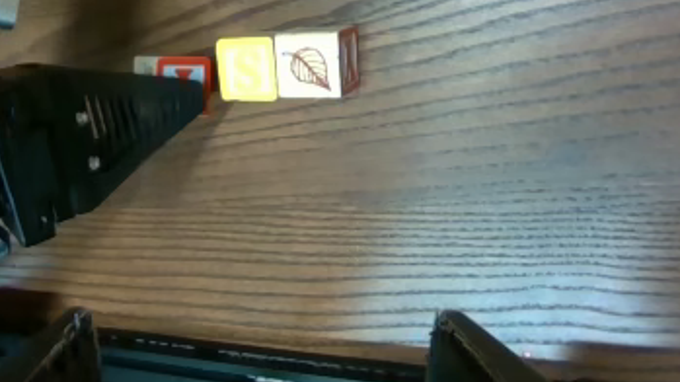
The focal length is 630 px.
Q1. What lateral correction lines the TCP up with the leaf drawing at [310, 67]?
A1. right 2.2 centimetres

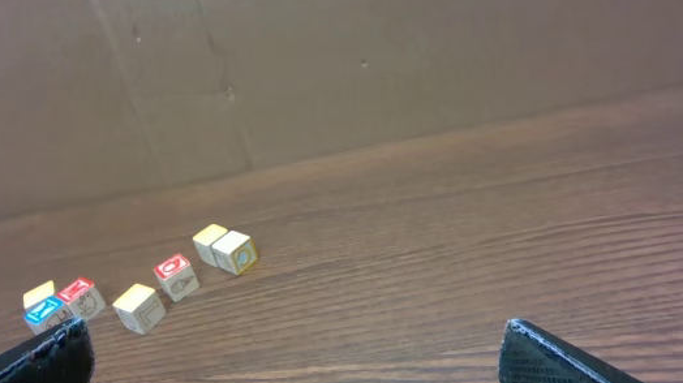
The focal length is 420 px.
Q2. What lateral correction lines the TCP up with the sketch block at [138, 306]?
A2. left 14.1 centimetres

